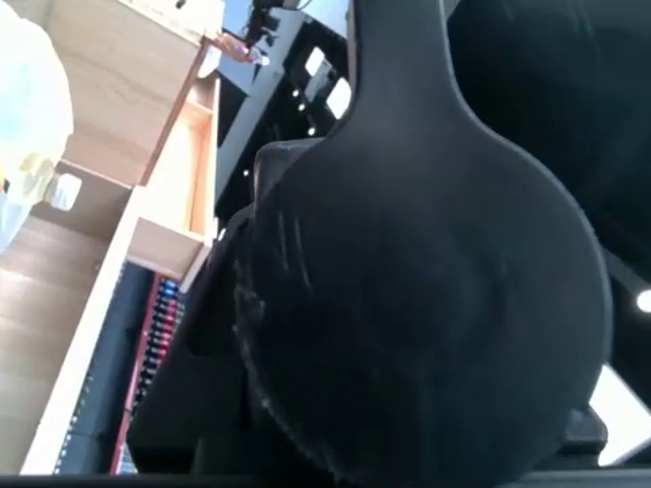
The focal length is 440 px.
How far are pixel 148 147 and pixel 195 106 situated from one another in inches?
46.13

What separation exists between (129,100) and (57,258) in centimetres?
33.9

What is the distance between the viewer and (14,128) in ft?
1.51

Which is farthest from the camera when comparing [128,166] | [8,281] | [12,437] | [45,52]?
[128,166]

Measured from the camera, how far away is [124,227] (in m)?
0.76

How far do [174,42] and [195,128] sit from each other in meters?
1.27

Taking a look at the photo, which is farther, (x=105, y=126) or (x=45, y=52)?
(x=105, y=126)

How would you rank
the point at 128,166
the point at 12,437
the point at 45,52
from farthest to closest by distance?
the point at 128,166, the point at 12,437, the point at 45,52

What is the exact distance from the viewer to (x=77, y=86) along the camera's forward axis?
0.80 m

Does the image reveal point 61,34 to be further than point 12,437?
Yes

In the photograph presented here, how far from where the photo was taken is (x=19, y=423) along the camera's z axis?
1.814 feet

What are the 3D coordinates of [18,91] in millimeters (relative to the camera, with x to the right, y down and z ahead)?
(-331, -165, 450)

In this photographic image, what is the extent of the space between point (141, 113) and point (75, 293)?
37.2 centimetres

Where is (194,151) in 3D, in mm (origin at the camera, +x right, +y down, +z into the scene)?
(-543, -386, 1800)

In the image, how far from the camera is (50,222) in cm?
89.1

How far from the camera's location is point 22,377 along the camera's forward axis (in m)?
0.60

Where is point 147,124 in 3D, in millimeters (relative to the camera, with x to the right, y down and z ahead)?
(-360, -243, 866)

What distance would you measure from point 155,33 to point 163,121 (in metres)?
0.16

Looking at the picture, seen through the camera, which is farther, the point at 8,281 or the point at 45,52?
the point at 8,281

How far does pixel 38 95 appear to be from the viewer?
0.45m

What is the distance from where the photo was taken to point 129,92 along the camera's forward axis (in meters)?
0.83

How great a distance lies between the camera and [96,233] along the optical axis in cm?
92.6

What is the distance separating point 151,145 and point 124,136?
0.06 m
